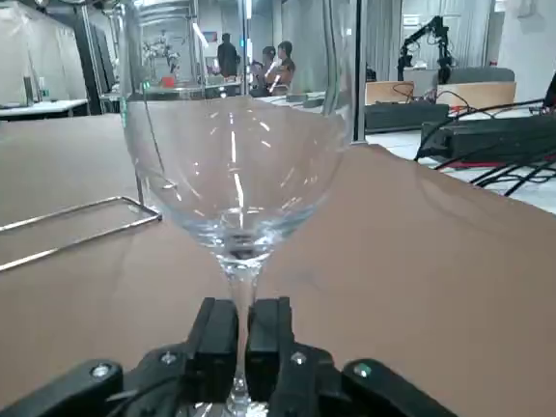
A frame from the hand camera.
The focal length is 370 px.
Query: How far into the scene is pixel (x=232, y=100), counting from the camera, in m?
Result: Roughly 0.106 m.
Query: Order pixel (x=333, y=203) and pixel (x=554, y=228) by distance to the camera: which is closest?
Result: Pixel (x=554, y=228).
Query: Find which of pixel (x=504, y=40) and pixel (x=448, y=236) lies farther from the camera.
Result: Pixel (x=504, y=40).
Query: For this image, determine the depth of pixel (x=524, y=7). Answer in m.
Result: Roughly 4.272 m.
Query: Say whether pixel (x=71, y=199) is located less than 0.3 m from the camera that shot this.
Result: No.
Query: Distance between pixel (x=333, y=203) and pixel (x=524, y=7) please
Answer in m.
Result: Roughly 5.207 m.
Query: distance from pixel (x=554, y=228) to pixel (x=448, y=236), in m?
Result: Roughly 0.105 m.
